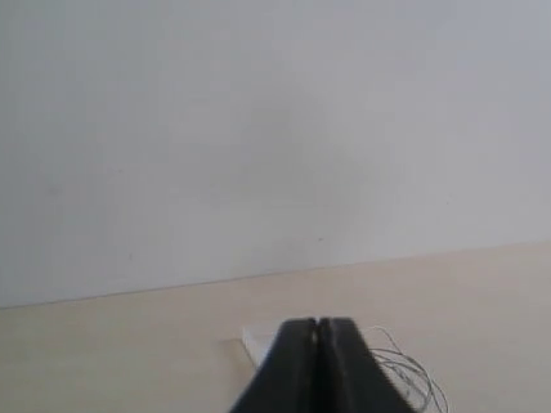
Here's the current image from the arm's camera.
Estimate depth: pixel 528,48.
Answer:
It's roughly 87 centimetres from the lens.
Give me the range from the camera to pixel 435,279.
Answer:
Estimated at 83 centimetres.
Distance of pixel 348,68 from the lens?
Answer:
76 centimetres or so.
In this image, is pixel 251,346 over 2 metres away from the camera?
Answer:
no
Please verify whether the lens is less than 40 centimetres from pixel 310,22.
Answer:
no
